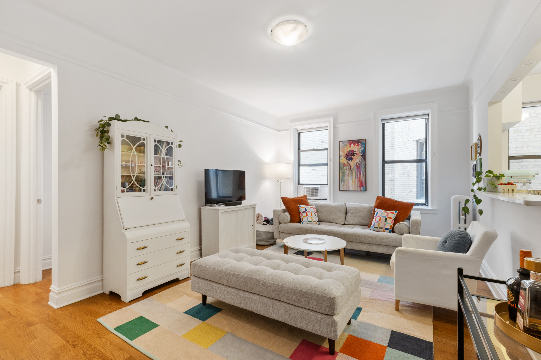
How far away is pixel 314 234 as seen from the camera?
4.13 meters

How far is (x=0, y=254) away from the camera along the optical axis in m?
2.84

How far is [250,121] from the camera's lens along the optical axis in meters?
5.21

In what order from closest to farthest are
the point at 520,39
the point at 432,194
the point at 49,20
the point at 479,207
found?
the point at 520,39 < the point at 49,20 < the point at 479,207 < the point at 432,194

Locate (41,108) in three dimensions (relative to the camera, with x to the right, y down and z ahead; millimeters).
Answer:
(-2671, -833, 3064)

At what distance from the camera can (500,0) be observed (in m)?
2.22

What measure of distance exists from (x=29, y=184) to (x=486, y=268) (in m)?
5.29

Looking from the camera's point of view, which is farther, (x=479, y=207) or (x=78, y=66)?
(x=479, y=207)

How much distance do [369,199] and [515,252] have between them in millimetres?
2924

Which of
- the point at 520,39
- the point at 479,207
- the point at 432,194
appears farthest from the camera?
the point at 432,194

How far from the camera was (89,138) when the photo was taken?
106 inches

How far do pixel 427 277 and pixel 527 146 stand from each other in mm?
3141

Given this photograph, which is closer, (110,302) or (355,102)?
(110,302)

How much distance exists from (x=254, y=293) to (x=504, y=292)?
6.90 ft

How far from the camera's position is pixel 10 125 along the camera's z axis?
2887 millimetres

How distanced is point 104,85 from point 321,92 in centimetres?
322

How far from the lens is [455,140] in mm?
4320

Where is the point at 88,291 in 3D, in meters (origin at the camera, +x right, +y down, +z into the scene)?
(-1.84, 1.12, 2.65)

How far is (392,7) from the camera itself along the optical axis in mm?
2320

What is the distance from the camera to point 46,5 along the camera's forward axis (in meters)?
2.32

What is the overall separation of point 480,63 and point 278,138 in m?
3.77

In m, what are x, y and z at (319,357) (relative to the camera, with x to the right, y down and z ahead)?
(0.32, 1.17, 1.73)

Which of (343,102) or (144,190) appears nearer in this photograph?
(144,190)
